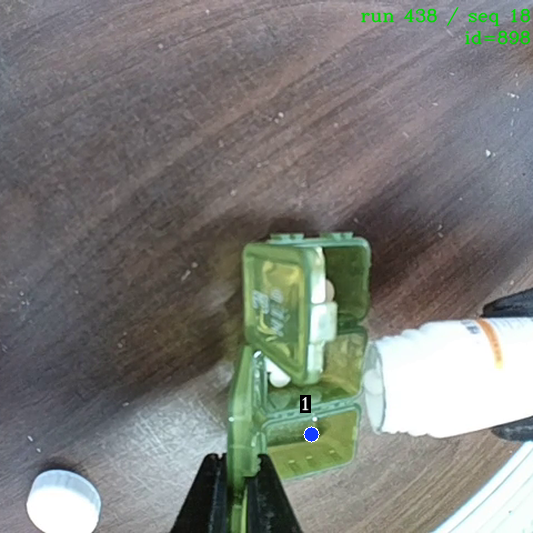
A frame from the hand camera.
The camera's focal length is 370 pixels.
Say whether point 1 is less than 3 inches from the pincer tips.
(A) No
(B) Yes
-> B
